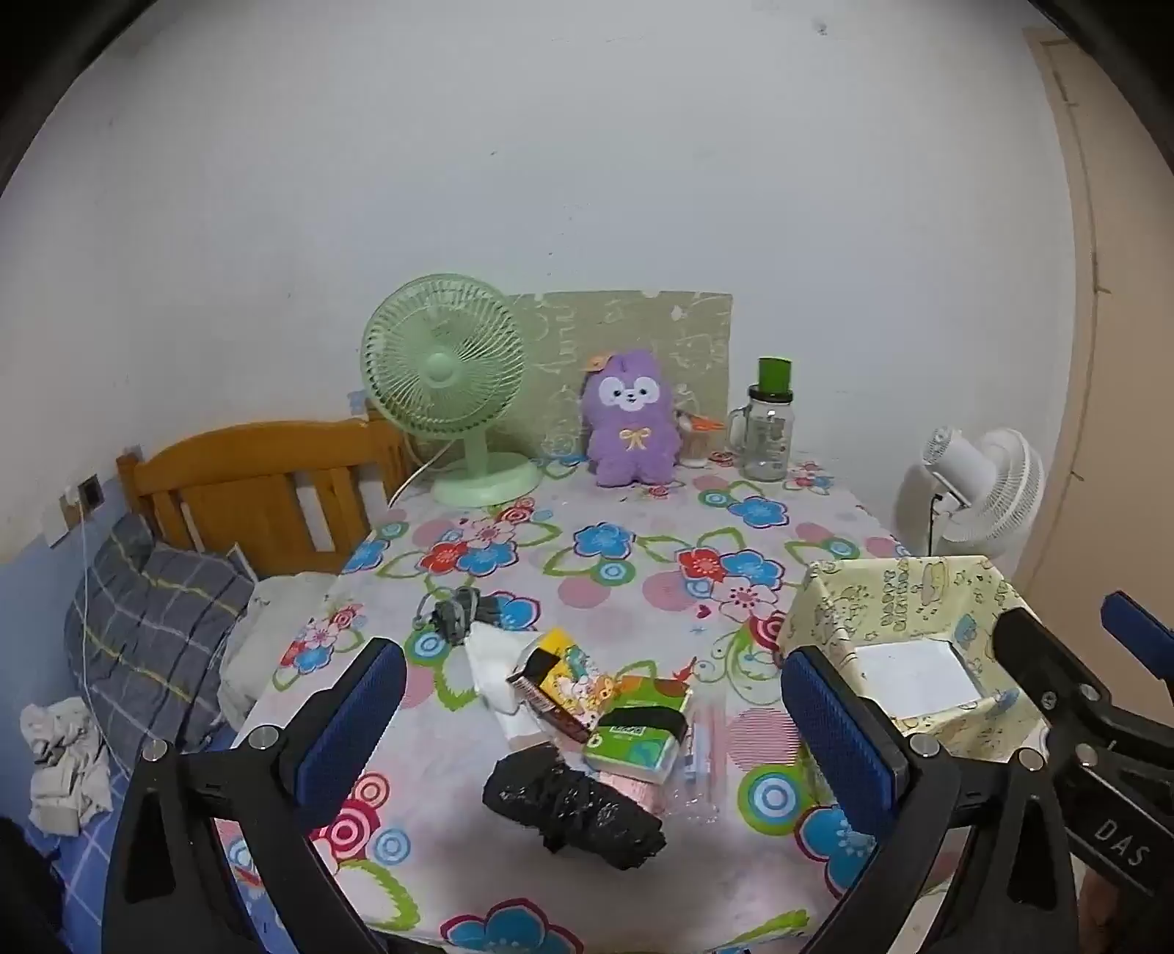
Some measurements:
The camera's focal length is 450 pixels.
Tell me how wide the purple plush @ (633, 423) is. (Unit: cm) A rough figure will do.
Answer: around 14 cm
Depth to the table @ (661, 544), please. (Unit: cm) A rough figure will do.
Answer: around 53 cm
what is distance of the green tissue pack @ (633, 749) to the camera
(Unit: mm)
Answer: around 246 mm
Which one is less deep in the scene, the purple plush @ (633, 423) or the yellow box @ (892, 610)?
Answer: the yellow box
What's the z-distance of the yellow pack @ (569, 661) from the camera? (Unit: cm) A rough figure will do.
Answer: around 30 cm
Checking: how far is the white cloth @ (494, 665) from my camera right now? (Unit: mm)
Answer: around 300 mm
